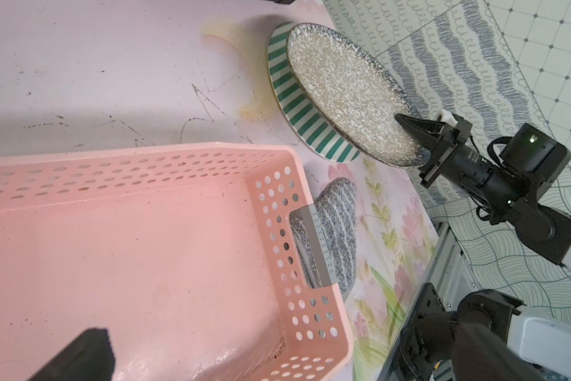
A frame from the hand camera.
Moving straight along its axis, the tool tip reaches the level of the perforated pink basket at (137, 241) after 19 centimetres.
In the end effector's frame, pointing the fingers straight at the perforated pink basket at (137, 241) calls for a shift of 13 centimetres left and 13 centimetres down.
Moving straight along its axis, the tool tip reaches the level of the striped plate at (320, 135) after 40 centimetres.
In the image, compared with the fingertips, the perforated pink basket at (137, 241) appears higher.
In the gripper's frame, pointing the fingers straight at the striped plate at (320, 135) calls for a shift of 5 centimetres right and 13 centimetres down.
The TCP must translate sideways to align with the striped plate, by 5 centimetres right.
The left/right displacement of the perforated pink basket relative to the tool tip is 13 centimetres left.
